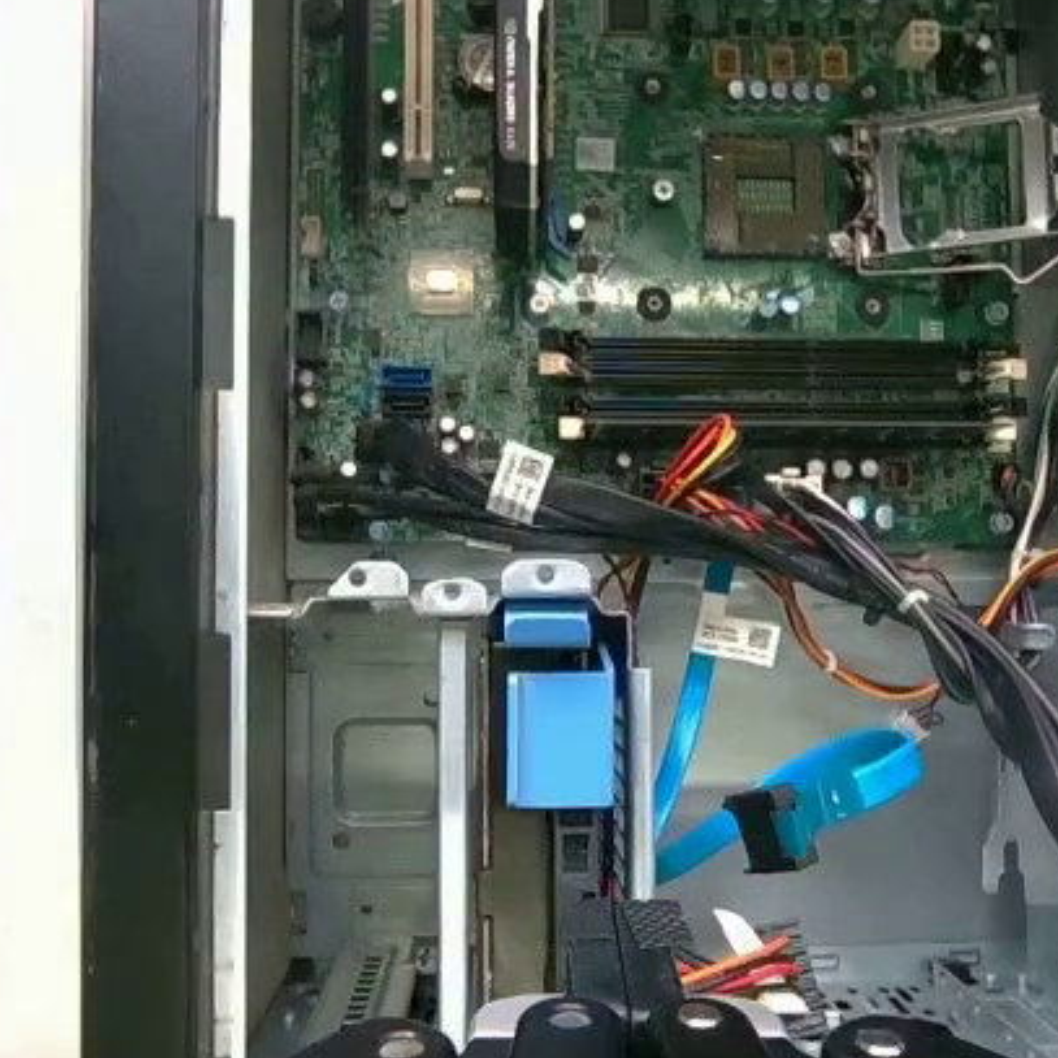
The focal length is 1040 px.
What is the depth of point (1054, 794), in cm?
24.5
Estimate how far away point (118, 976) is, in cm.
17.8
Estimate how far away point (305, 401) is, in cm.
33.0
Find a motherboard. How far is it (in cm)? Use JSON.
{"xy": [762, 232], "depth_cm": 34.9}
